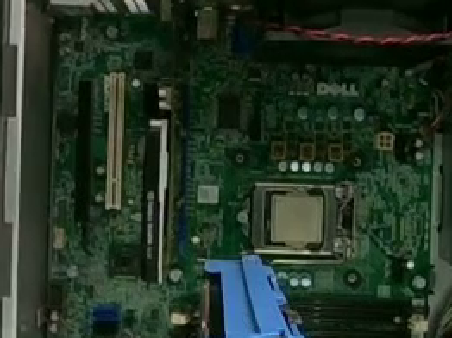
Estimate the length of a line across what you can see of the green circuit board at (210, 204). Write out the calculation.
True span ~ 24.3 cm
Endpoints: (52, 201), (431, 210)
Span in pixels = sqrt((431 - 52)**2 + (210 - 201)**2) = 379 px
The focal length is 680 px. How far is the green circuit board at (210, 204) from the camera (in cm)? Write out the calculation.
Depth = focal length * true span / span in pixels = 680 * 24.3 / 379 = 43.6 cm
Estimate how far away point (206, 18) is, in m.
0.412
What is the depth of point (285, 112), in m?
0.437
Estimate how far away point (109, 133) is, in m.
0.424
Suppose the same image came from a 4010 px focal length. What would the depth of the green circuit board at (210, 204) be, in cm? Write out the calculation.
Depth = focal length * true span / span in pixels = 4010 * 24.3 / 379 = 257.1 cm
